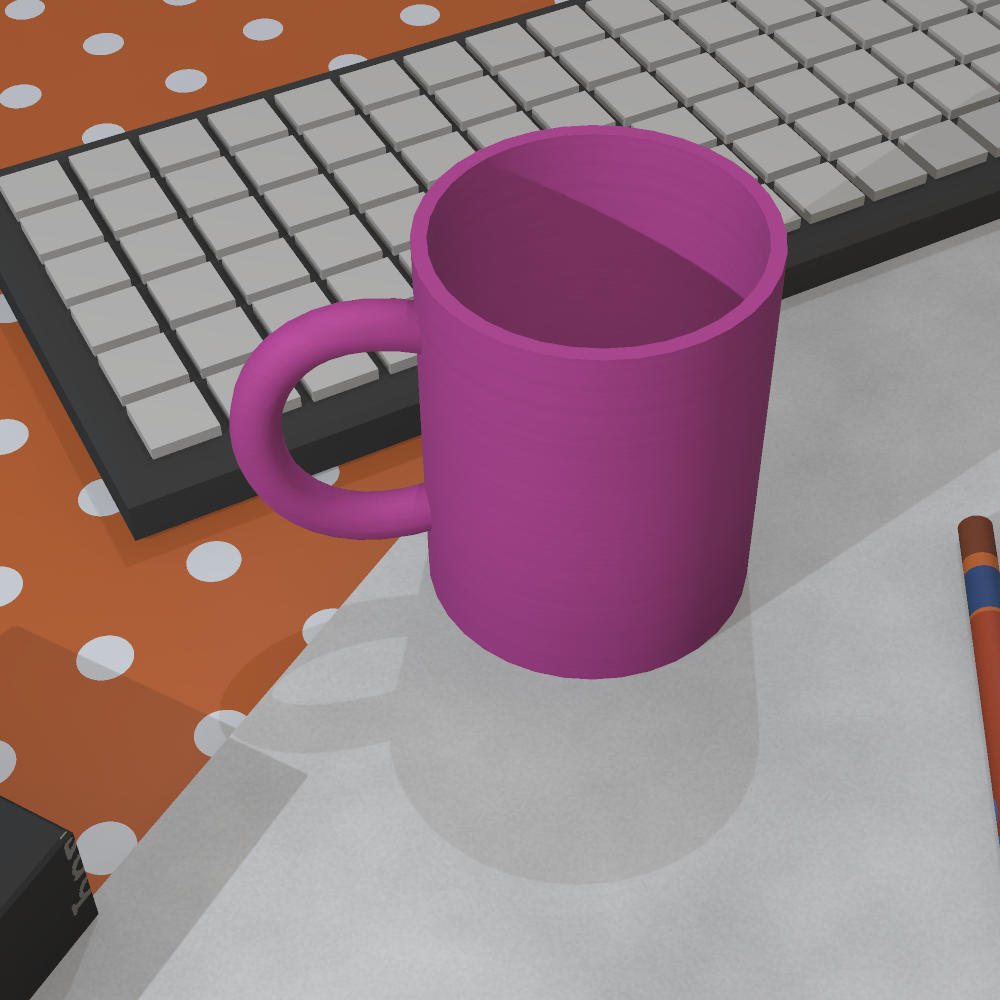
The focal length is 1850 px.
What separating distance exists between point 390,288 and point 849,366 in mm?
109

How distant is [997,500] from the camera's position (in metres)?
0.41

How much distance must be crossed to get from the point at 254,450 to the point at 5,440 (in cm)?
10.0

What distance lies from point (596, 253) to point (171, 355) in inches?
4.13

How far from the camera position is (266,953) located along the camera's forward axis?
1.083ft

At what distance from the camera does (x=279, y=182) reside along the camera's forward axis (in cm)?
46.6

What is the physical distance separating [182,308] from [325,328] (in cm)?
10.6

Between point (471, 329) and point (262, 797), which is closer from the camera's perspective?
point (471, 329)

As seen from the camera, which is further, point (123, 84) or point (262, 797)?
point (123, 84)

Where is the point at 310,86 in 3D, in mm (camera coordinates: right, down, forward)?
(-50, -110, 493)

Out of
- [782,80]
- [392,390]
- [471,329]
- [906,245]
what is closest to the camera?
[471,329]

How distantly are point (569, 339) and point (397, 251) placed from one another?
0.238 ft

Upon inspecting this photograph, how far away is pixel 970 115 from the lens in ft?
1.58

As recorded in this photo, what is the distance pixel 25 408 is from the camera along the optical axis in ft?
1.42

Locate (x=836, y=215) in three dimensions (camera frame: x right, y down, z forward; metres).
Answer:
(0.083, -0.070, 0.457)

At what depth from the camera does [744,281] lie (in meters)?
0.35

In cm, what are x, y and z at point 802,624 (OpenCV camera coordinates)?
(6.2, 2.6, 38.1)

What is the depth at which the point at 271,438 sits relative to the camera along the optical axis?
13.78 inches

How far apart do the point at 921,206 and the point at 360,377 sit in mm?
150

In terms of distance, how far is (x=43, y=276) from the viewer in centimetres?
44.4

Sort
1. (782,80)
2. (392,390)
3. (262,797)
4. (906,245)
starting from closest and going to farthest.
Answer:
(262,797) → (392,390) → (906,245) → (782,80)

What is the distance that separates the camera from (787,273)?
1.468 ft
